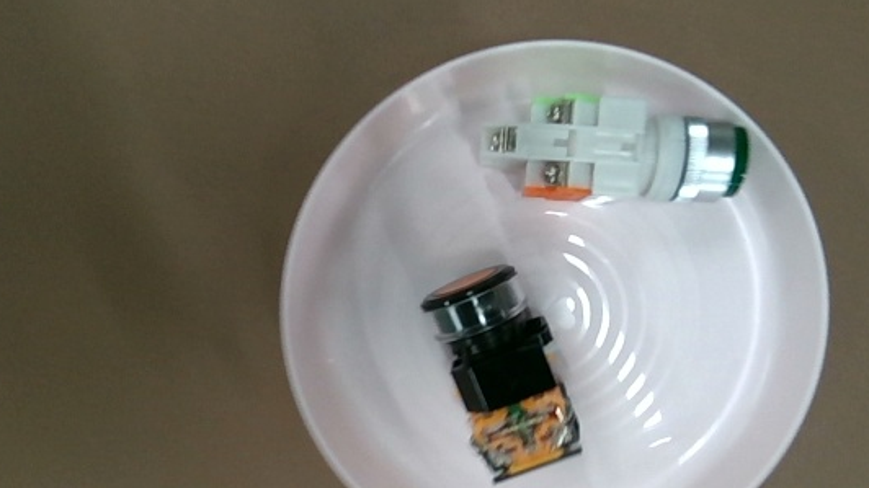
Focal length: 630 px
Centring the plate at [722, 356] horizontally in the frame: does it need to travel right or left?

left

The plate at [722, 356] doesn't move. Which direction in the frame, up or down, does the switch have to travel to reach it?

down

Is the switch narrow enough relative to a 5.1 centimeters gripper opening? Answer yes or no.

yes

